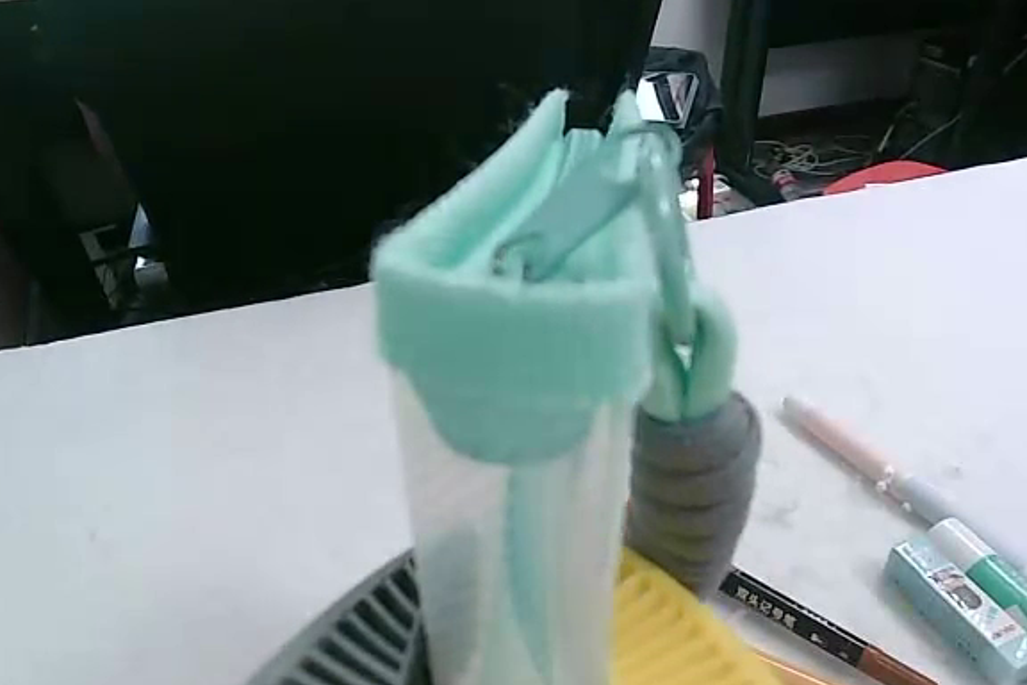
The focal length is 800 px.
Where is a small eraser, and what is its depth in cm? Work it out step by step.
Pixel: (960, 610)
Edges: (941, 632), (980, 591)
Span in pixels = √((980 - 941)² + (632 - 591)²) = 57 px
Actual span ≈ 1.9 cm
Depth = focal length × actual span / span in pixels = 800 × 1.9 / 57 = 26.7 cm
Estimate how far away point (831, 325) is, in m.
0.428
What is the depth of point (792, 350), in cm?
41.3
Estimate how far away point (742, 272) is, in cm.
47.1
